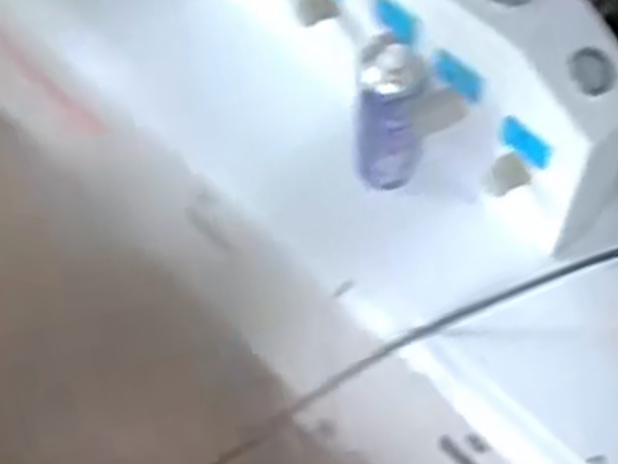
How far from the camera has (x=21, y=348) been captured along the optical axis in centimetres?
175.3

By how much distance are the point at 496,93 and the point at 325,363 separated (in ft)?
1.401

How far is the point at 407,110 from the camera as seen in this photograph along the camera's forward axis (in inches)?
44.50

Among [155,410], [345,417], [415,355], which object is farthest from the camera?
[155,410]

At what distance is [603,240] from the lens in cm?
112.8

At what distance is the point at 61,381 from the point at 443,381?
2.719 feet

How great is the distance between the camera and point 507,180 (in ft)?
3.597

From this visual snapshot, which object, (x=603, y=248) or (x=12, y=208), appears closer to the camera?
(x=603, y=248)

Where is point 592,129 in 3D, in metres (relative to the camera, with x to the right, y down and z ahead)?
(0.268, -0.097, 0.999)

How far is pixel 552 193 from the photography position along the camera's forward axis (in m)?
1.056

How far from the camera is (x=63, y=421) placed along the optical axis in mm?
1687

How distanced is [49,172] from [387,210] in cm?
74.3

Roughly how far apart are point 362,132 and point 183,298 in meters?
0.555

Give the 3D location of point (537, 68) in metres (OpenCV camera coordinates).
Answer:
(0.214, -0.152, 0.995)

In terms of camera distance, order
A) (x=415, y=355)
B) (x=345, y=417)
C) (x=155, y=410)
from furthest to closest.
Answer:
1. (x=155, y=410)
2. (x=345, y=417)
3. (x=415, y=355)

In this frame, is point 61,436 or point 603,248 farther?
point 61,436

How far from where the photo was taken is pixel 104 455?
1.642 metres

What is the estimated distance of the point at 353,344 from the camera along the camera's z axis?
1.176 m

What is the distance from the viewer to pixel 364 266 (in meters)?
1.192

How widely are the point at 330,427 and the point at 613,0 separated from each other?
0.702 metres

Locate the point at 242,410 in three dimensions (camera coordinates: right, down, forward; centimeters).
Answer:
(-10.0, 26.6, 156.1)

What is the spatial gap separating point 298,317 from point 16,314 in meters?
0.643

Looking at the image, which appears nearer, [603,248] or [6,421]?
[603,248]
